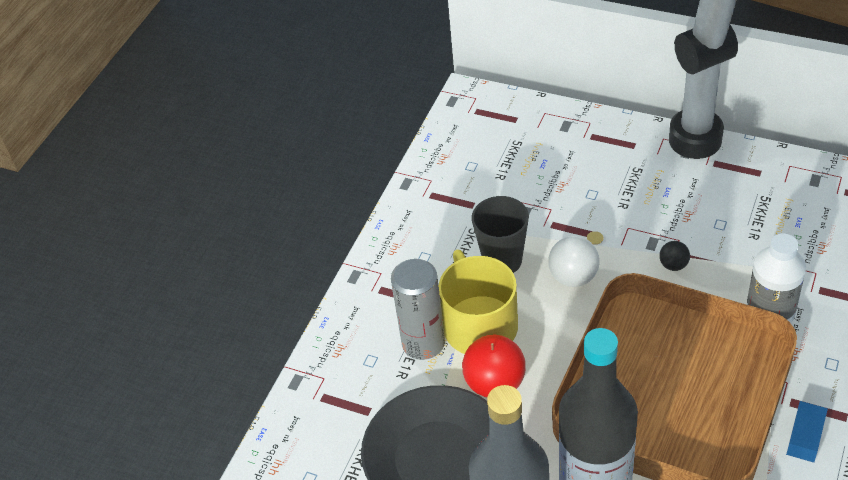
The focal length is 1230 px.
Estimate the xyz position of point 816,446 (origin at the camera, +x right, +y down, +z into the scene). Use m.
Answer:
(0.425, 0.224, 1.333)

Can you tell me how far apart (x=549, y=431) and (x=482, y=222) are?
0.286m

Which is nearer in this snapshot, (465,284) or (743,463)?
(743,463)

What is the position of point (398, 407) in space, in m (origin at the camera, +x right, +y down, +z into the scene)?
(-0.029, 0.193, 1.417)

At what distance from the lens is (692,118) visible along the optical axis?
1621 mm

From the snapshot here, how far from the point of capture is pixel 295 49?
9.562ft

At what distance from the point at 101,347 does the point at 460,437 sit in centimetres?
118.5

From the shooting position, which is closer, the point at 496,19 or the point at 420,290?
the point at 420,290

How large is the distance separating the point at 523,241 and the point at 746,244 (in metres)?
0.287

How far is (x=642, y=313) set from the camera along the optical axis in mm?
1494

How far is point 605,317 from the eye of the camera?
1.494 metres

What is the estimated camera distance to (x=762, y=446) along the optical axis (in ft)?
4.342

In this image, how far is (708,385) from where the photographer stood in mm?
1419

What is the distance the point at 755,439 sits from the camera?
1.368 metres

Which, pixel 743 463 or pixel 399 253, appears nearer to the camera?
pixel 743 463

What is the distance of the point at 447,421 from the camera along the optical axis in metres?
1.416

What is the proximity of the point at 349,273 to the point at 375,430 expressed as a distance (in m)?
0.254
